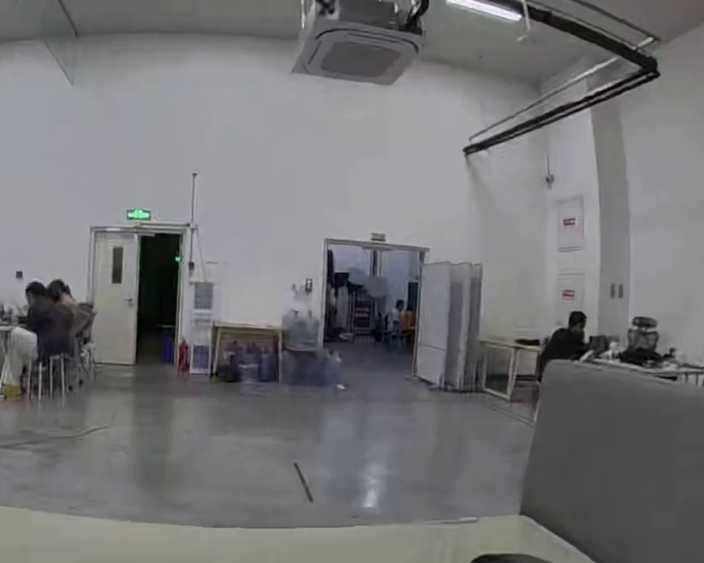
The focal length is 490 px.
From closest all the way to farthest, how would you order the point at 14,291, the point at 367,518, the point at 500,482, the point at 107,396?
the point at 367,518, the point at 500,482, the point at 107,396, the point at 14,291

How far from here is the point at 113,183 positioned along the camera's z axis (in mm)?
6511

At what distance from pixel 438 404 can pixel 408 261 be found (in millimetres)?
3352

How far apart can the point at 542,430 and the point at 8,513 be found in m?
1.61

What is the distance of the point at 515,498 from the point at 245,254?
17.228ft

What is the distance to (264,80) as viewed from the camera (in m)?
7.25

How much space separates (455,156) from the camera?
26.977ft

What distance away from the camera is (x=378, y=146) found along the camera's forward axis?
25.605ft

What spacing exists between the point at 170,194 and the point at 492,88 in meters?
5.99

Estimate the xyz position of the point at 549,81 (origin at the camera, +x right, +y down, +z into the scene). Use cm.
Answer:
(384.7, -359.2, 836.3)

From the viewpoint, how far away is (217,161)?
701.4 centimetres

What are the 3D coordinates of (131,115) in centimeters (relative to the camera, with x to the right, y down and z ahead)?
(-317.5, -261.3, 660.2)

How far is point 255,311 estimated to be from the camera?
23.481ft

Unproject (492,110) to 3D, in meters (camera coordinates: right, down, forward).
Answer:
(2.672, -3.001, 8.466)

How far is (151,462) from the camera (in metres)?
2.89

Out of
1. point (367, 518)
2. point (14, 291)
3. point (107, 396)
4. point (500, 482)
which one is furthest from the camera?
point (14, 291)

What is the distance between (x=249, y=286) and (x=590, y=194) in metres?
5.81

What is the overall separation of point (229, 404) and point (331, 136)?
14.879 feet

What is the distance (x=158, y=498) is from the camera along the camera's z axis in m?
2.35

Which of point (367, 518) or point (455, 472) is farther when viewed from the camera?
point (455, 472)

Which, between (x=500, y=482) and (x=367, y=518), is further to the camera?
(x=500, y=482)

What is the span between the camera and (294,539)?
3.881 ft

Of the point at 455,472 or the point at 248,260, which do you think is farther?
the point at 248,260
